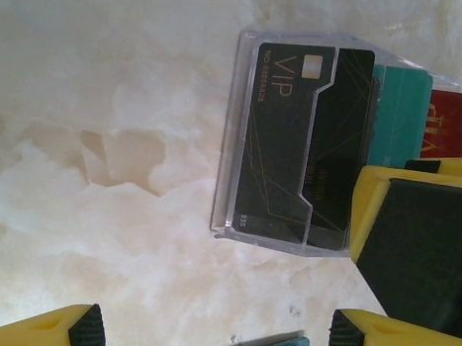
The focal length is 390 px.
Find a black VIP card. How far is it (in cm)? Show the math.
Pixel: (276, 193)
Opposite edges: (287, 241), (317, 46)
Apparent size = √((317 − 287)² + (241 − 46)²) = 197 px
Physical size ≈ 9.2 cm
Depth = focal length × physical size ÷ apparent size = 390 × 9.2 ÷ 197 = 18.2 cm
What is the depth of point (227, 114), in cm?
19.7
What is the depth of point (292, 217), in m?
0.182
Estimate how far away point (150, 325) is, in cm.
18.5
